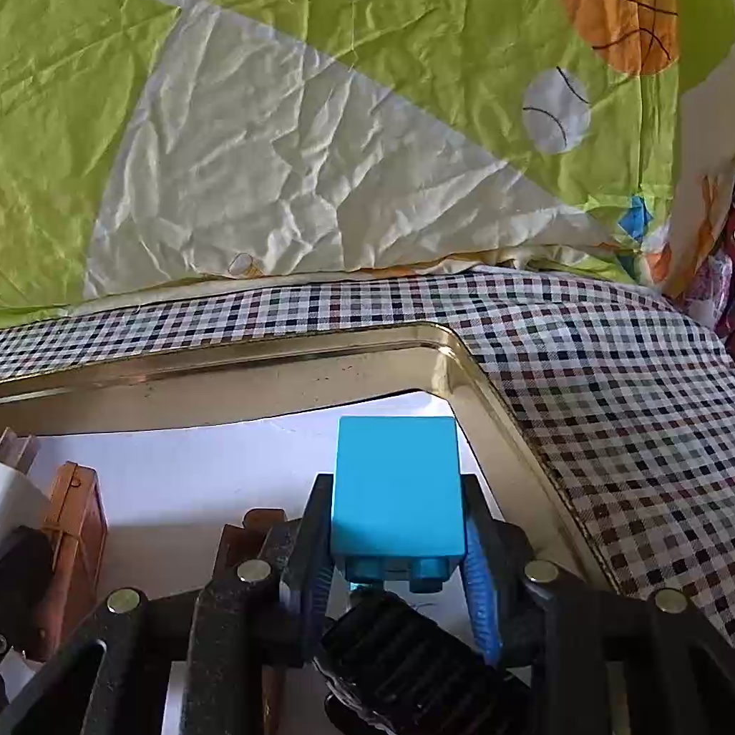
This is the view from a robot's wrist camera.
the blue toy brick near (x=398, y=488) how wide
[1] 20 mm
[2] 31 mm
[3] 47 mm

[2]

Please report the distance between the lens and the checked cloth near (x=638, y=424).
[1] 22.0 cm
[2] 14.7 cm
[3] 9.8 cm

[1]

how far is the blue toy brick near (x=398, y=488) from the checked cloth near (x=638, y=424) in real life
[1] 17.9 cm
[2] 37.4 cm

[1]

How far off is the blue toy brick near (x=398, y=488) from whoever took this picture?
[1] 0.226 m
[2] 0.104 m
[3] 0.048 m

[2]

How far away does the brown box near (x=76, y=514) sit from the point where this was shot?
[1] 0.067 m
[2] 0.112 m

[2]

